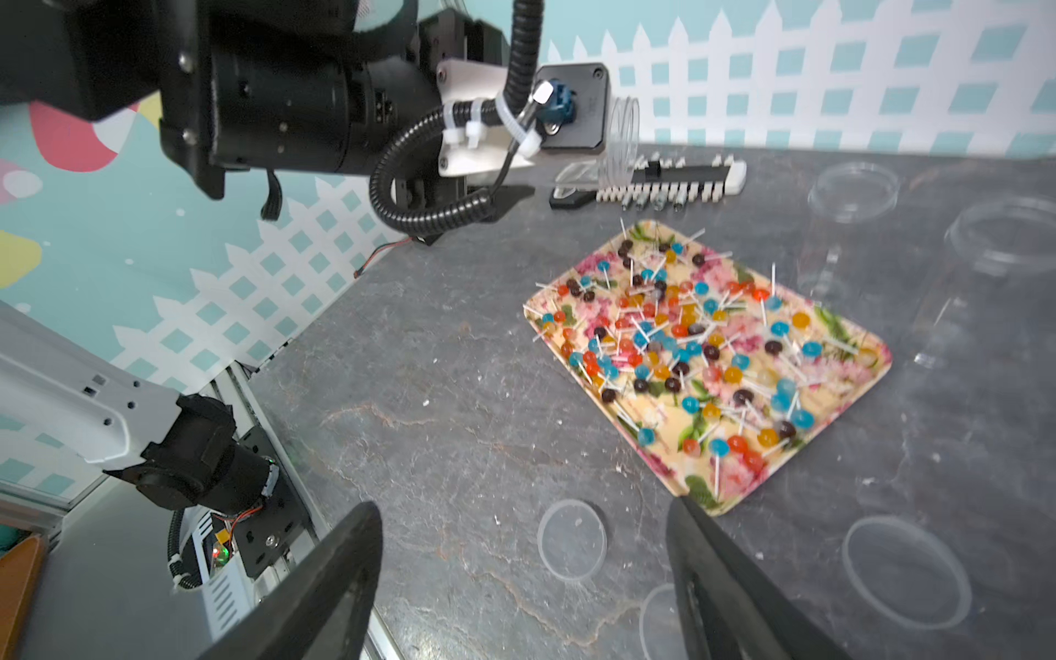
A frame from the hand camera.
<question>For a 300 mm opening, is the flowered tray at (720, 367) narrow enough? (yes/no)</question>
<answer>Yes.</answer>
<question>Need the flowered tray at (720, 367)'s length.</question>
<answer>About 305 mm.</answer>
<question>When you look at this picture and think about how far things are from the camera, which would you say is nearer, the lid at (907, 573) or the flowered tray at (720, 367)?</question>
<answer>The lid is nearer the lens.</answer>
